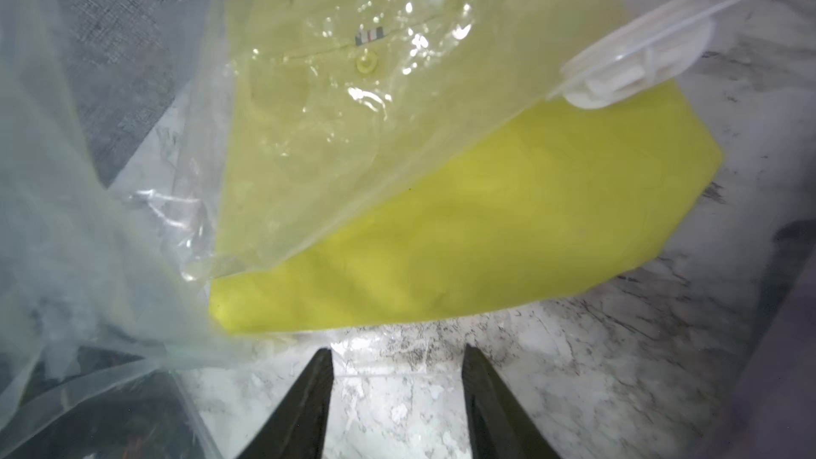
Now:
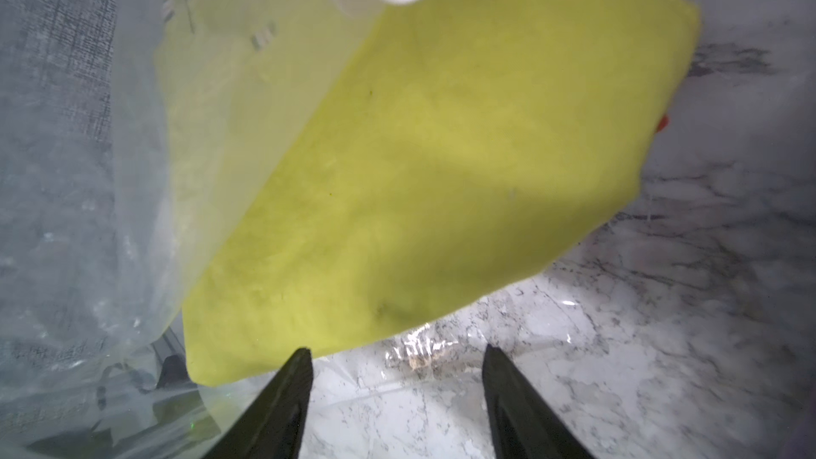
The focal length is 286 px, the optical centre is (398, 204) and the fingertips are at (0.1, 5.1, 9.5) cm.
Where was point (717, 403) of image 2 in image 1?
[649, 425]
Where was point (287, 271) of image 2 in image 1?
[352, 244]
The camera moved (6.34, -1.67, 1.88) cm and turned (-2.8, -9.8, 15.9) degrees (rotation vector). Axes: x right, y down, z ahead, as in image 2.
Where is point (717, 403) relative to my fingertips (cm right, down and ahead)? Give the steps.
Same point in image 1: (649, 425)
Lens distortion: small
With the camera's turn undone = (649, 425) rotated by (2.8, 9.8, -15.9) degrees = (804, 350)
Disparity in x = 804 - 717 = 87 px
Pixels from centre = 804 - 398 = 406 px
Depth = (focal length * move right - pixels from centre * move ahead) / disparity = (286 * 6.34 - 406 * 1.88) / 87 = (1813.24 - 763.28) / 87 = 1049.96 / 87 = 12.1 cm
Right of the camera ≈ 13.5 cm
Down from the camera ≈ 7.9 cm
Offset = (right, down, depth) - fingertips = (13.5, 7.9, 12.1) - (0.1, 5.1, 9.5) = (13.4, 2.8, 2.6) cm
Would the fingertips close on that exact spot? no
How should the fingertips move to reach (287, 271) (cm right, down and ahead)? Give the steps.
Same point in image 1: (352, 244)
Lens distortion: small
With the camera's turn undone = (352, 244) rotated by (2.8, 9.8, -15.9) degrees = (411, 234)
Disparity in x = 411 - 287 = 124 px
Pixels from centre = 411 - 398 = 13 px
Depth = (focal length * move right - pixels from centre * move ahead) / disparity = (286 * 6.34 - 13 * 1.88) / 124 = (1813.24 - 24.44) / 124 = 1788.8 / 124 = 14.4 cm
Right of the camera ≈ -5.6 cm
Down from the camera ≈ 3.2 cm
Offset = (right, down, depth) - fingertips = (-5.6, 3.2, 14.4) - (0.1, 5.1, 9.5) = (-5.7, -1.9, 4.9) cm
Would the fingertips close on that exact spot? no
